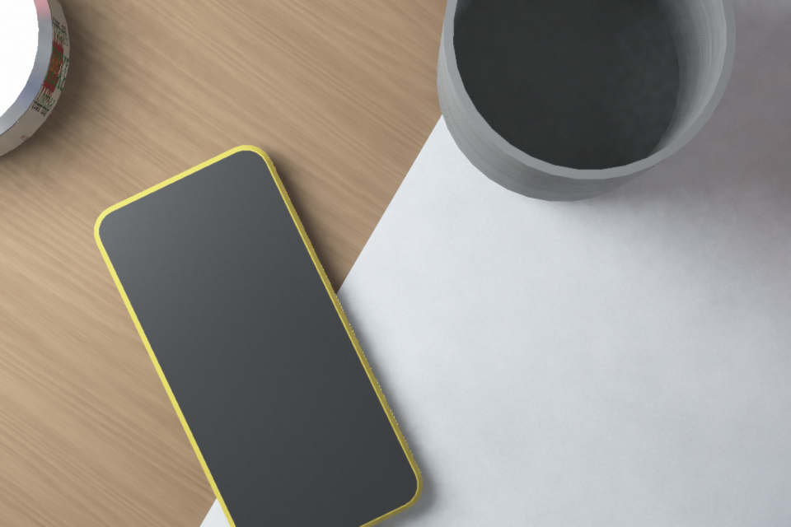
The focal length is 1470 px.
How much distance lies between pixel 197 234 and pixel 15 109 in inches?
3.01

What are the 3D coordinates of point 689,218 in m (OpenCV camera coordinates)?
(0.107, -0.016, 0.534)

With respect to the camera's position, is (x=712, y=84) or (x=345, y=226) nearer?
(x=712, y=84)

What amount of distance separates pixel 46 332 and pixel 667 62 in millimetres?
246

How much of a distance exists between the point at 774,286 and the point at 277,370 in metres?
0.183

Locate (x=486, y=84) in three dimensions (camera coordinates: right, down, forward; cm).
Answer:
(3.3, -6.5, 53.2)

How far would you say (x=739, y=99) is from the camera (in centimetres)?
53.5

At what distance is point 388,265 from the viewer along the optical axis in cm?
53.3

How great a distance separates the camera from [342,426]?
0.522 meters

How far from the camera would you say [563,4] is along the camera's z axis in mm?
533

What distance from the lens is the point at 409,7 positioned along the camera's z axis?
0.539 meters

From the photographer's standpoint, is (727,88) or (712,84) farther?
(727,88)

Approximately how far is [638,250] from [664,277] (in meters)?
0.014

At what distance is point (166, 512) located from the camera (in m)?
0.531

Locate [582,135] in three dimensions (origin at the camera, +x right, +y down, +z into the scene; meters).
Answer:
(0.068, -0.046, 0.531)

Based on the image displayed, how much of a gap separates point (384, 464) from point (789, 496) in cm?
14.7

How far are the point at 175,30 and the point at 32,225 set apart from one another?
8.8cm

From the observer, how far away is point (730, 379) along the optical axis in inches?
20.90

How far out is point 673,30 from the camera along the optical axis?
528 mm

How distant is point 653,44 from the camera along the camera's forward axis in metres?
0.532
